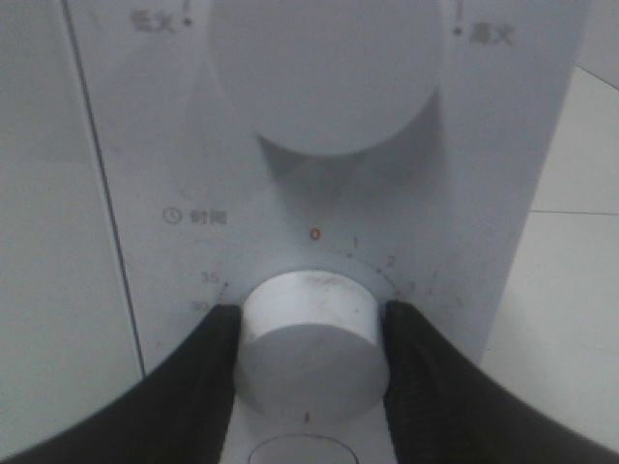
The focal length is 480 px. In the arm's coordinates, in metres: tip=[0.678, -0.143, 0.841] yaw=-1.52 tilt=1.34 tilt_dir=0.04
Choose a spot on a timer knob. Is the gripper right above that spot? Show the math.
Timer knob: at (309, 319)
Spot straight below the gripper: (310, 338)
Gap right in the image ≈ -0.002 m
Gap up in the image ≈ -0.010 m (measured in the arm's xy plane; from this camera angle, the point appears above the landing spot)
Image right, in the arm's axes = (cos(yaw), sin(yaw)) = (cos(-1.52), sin(-1.52)) = (0.051, -0.999)
Image up, in the arm's axes = (-sin(yaw), cos(yaw)) = (0.999, 0.051)
Move = gap right × image right + gap up × image up = -0.002 × (0.051, -0.999) + (-0.010) × (0.999, 0.051) = (-0.010, 0.001) m
Goal = tip + move = (0.678, -0.143) + (-0.010, 0.001) = (0.668, -0.142) m
Length of the move = √((-0.010)² + 0.001²) = 0.010 m
Lined up (within 0.02 m)? 0.010 < 0.02, so yes
